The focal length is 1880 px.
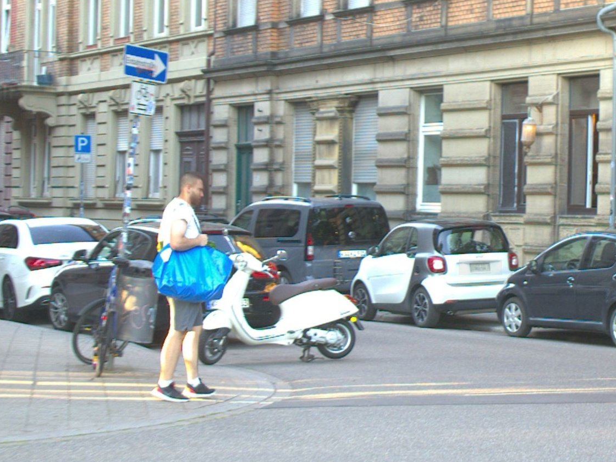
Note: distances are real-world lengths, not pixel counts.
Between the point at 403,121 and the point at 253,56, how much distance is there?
6.53 m

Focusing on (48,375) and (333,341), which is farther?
(333,341)

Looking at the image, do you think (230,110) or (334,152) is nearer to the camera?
(334,152)

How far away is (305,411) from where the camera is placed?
15.1 m

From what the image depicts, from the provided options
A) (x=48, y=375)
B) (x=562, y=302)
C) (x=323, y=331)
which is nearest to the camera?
(x=48, y=375)

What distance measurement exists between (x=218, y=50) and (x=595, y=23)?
49.4 ft

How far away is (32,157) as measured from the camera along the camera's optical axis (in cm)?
5392

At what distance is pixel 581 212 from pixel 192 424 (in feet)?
56.8

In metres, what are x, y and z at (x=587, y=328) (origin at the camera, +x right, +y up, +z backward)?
(3.59, -1.23, -24.15)

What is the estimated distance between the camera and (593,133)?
30415mm

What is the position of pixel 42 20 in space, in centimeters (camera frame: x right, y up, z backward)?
(-746, 590, -5308)

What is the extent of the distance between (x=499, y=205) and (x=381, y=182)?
455 centimetres

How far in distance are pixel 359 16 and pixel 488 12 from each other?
15.3ft

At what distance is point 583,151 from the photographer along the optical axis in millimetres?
30383

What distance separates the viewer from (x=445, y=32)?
111 ft

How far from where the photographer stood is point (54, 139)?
52.4 meters

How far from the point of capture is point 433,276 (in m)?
27.0

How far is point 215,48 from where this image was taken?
4312cm

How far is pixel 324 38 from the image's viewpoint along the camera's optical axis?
3818 centimetres

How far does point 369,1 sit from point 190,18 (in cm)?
857

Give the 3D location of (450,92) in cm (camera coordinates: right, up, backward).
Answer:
(259, 251, -3417)

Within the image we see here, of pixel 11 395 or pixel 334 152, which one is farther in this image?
pixel 334 152

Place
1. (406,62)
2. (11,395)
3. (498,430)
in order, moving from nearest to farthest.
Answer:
(498,430) → (11,395) → (406,62)
